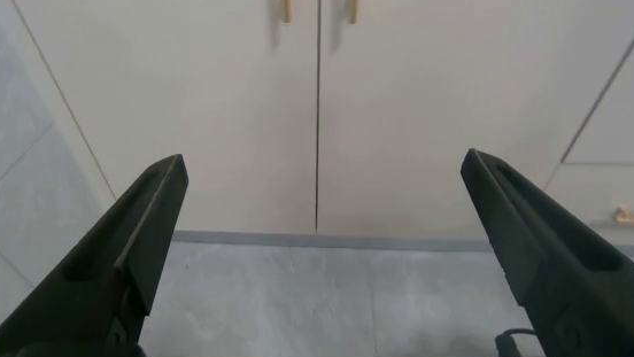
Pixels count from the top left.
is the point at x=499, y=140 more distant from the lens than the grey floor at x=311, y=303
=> No
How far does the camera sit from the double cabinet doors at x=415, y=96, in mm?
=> Roughly 541 mm from the viewpoint.
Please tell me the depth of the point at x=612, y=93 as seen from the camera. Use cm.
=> 53.5 cm from the camera.
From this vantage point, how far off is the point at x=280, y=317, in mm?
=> It's about 734 mm away.
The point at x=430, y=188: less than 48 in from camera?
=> Yes
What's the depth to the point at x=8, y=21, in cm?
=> Around 46.1 cm.
